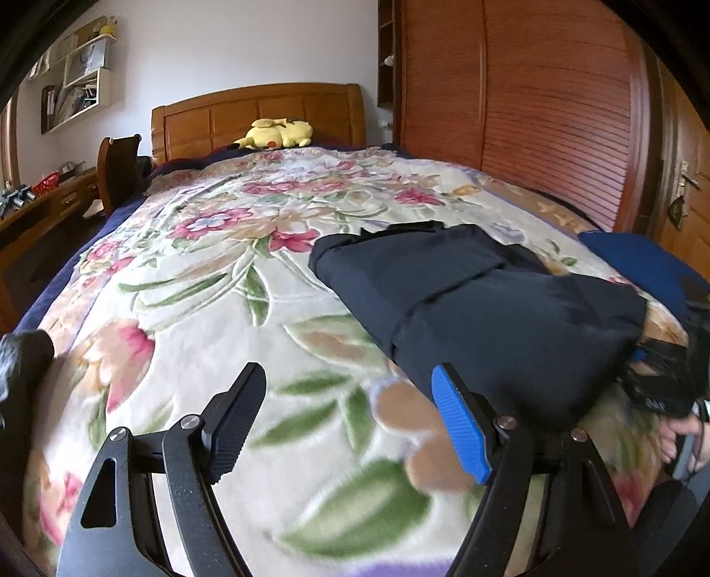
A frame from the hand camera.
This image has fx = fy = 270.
camera depth of pixel 155,403: 18.3 cm.
additional distance pixel 325,133 beyond pixel 499,152: 65.8 cm.
pixel 224,204 z-depth: 65.4 cm.
camera-to-pixel 210,412 distance: 7.5 cm.
distance camera to pixel 521,168: 76.8 cm.
